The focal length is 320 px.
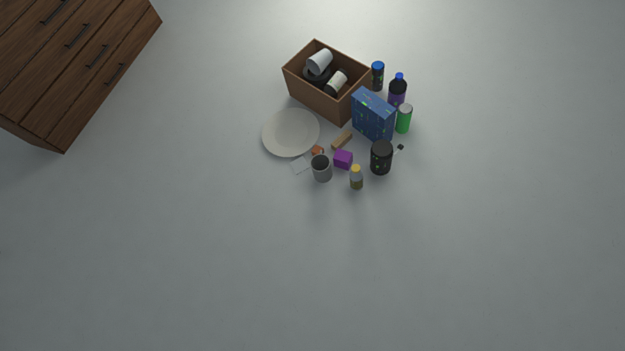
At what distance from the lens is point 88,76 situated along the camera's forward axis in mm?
1473

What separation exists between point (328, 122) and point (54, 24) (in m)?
1.182

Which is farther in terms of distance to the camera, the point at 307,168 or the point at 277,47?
the point at 277,47

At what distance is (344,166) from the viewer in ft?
3.931

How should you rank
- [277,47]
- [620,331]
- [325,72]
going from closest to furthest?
[620,331], [325,72], [277,47]

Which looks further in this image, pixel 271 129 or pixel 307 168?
pixel 271 129

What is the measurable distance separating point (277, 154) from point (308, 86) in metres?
0.295

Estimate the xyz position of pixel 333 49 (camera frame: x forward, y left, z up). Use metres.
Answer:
(1.285, -0.083, 0.512)

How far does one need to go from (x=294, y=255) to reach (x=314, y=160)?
351 millimetres

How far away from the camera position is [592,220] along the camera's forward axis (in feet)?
3.355

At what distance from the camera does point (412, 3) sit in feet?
5.182

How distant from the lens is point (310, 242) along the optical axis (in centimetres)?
112.2

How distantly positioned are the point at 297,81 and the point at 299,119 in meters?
0.165

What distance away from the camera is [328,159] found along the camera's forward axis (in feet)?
3.804

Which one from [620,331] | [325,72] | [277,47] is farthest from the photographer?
[277,47]

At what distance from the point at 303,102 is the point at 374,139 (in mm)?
363

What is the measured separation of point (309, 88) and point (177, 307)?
3.031ft

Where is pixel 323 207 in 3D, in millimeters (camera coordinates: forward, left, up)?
(1173, -40, -117)

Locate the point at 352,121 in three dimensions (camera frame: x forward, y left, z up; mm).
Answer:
(1275, -161, 217)

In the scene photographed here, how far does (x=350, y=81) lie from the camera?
1.369 m

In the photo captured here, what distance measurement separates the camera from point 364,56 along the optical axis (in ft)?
4.823

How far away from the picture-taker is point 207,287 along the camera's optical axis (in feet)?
3.620

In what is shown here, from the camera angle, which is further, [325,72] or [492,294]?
[325,72]
